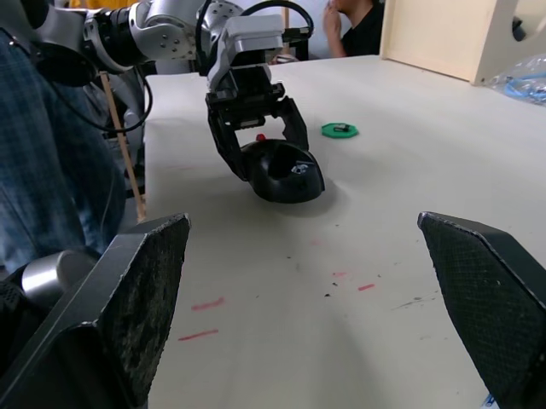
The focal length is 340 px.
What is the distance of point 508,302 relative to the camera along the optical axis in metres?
0.07

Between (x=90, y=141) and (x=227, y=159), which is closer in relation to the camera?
(x=227, y=159)

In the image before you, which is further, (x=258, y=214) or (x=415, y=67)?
(x=415, y=67)

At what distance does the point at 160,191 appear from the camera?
333 millimetres

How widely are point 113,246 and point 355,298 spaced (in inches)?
6.76

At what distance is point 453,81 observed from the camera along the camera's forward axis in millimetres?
695

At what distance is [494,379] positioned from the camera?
70mm

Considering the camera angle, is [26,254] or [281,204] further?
[26,254]

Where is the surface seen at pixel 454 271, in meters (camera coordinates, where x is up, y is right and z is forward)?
(-0.018, 0.046, 0.085)

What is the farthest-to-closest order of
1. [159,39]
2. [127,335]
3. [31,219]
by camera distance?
[31,219] > [159,39] > [127,335]

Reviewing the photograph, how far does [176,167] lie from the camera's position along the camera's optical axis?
1.231ft

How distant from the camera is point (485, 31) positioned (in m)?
0.62

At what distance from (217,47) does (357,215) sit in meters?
0.20

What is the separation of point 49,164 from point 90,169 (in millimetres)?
129

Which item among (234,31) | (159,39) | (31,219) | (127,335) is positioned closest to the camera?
(127,335)

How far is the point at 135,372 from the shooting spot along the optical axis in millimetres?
63

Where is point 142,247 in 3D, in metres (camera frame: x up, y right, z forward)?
(-0.009, -0.027, 0.070)

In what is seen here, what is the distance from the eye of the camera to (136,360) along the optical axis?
6.4 centimetres

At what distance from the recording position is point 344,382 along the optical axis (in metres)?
0.16

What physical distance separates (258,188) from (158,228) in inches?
8.30

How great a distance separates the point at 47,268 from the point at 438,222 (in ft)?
1.37

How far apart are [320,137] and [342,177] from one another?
11.0 cm

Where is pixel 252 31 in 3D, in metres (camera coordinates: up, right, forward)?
(0.135, -0.016, 0.262)
